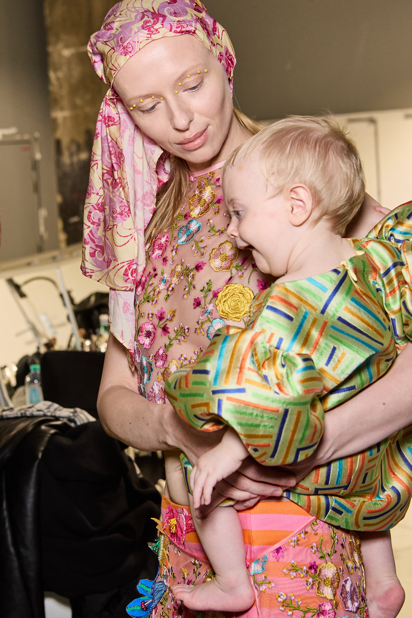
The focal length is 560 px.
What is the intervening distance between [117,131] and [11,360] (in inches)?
112

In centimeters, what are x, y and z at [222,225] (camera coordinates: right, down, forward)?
(4, -18, 120)

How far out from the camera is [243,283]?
1106 mm

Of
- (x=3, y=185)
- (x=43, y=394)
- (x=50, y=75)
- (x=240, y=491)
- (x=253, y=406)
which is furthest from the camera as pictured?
(x=50, y=75)

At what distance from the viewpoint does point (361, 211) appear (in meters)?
1.16

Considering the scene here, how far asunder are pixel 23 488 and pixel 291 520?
1371 millimetres

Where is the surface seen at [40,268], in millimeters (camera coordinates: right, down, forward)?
(-1301, -316, 4445)

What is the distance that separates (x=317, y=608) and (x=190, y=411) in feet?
1.44

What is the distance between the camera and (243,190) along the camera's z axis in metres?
0.96

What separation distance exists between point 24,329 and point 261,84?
2.90 meters

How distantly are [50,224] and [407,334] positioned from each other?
14.7 ft

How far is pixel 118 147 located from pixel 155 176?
10 centimetres

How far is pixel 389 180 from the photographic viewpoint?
4828mm

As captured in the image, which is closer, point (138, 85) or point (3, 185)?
point (138, 85)

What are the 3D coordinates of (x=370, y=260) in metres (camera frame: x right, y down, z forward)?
(0.27, -0.08, 0.92)

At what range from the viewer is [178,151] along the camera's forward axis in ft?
3.87

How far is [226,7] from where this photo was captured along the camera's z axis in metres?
4.68

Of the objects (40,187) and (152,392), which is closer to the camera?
(152,392)

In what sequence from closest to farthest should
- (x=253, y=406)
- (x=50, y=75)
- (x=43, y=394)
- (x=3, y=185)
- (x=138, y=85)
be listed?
(x=253, y=406), (x=138, y=85), (x=43, y=394), (x=3, y=185), (x=50, y=75)

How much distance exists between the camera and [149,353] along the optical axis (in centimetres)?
121

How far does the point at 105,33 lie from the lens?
1162 millimetres

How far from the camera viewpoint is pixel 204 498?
83 centimetres

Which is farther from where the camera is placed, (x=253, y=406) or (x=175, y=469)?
(x=175, y=469)
